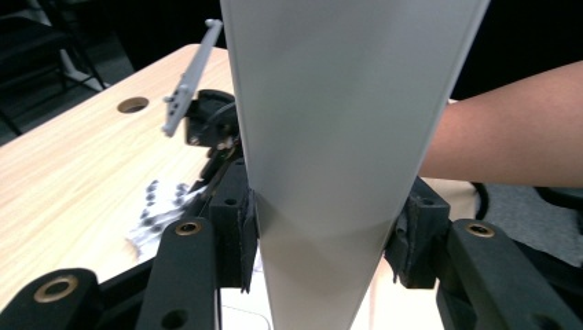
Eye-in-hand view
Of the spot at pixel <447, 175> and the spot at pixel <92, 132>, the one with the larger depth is the spot at pixel <92, 132>.
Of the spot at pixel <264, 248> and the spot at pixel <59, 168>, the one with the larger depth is the spot at pixel <59, 168>.
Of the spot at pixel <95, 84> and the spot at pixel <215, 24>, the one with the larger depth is the spot at pixel <95, 84>.
